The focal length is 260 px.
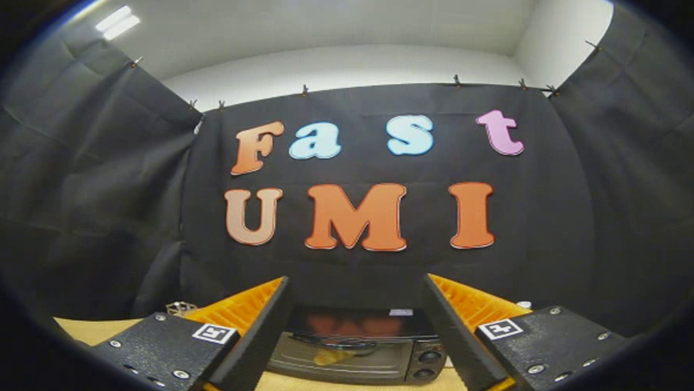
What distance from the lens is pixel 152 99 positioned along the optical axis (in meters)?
0.982

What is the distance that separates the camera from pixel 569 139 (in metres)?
0.827

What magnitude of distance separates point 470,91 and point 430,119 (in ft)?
0.974

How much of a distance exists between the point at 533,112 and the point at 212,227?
67.21 inches

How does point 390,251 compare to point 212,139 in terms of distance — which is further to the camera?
point 212,139

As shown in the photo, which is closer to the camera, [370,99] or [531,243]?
[531,243]

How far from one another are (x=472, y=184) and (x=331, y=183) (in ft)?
1.846

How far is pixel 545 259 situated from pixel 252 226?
125.8 centimetres

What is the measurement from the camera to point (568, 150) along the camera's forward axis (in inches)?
32.41

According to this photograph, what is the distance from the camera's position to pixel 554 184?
821 mm

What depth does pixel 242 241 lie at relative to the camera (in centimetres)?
108.0

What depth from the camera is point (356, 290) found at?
0.910 m

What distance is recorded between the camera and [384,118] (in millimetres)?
1068

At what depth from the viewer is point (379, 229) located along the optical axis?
94.6cm

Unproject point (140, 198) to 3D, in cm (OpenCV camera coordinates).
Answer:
(-103.1, 2.4, 97.5)

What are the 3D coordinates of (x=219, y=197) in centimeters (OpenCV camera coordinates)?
(-64.5, 1.6, 119.0)

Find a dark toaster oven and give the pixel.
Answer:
(357, 349)
